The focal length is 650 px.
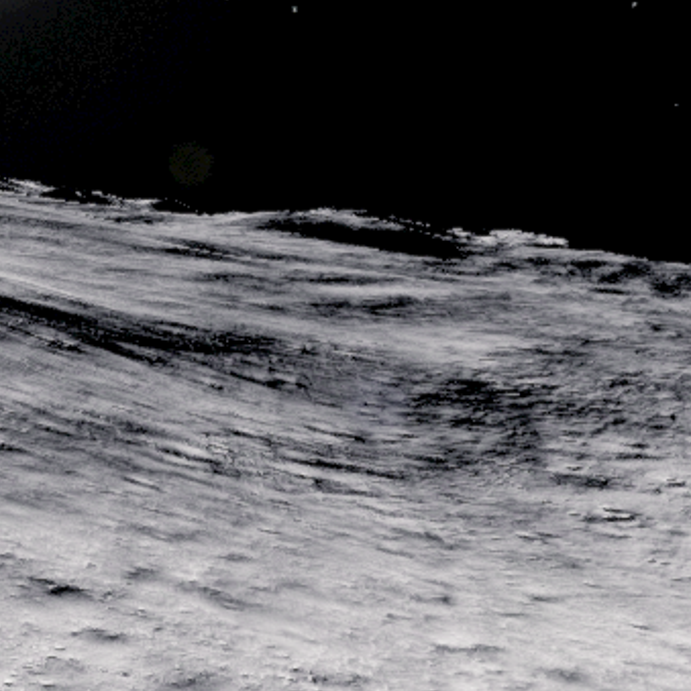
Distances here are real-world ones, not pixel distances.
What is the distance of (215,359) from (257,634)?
966 inches

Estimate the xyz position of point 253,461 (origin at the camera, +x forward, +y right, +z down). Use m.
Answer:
(19.25, -2.78, 3.28)

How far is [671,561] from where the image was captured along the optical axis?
19696 mm

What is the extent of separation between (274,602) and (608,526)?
1511 centimetres

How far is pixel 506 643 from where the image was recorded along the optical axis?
36.2ft

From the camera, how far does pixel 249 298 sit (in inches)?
2312

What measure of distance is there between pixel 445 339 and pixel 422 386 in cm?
1965

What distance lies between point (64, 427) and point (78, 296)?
79.9 ft

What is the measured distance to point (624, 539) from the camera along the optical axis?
20933mm

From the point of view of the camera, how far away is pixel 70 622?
7154 millimetres

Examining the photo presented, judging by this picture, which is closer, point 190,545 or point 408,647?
point 408,647

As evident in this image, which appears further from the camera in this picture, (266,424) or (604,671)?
(266,424)

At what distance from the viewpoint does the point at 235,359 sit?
33.4 meters

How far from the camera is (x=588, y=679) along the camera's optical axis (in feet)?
33.9

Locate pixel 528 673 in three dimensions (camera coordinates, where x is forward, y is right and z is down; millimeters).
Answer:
(9987, 2426, 4442)

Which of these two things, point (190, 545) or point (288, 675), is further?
point (190, 545)

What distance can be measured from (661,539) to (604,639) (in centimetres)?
1045

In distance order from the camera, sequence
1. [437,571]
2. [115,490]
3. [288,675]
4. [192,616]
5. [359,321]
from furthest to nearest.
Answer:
[359,321] → [437,571] → [115,490] → [192,616] → [288,675]

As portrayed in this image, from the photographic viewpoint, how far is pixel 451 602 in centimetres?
1248

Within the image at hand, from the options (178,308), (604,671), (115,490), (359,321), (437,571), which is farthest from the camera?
(359,321)

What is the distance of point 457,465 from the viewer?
25937 mm

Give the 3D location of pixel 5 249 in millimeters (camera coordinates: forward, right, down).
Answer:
(58561, -32823, -9158)

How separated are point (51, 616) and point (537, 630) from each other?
819cm
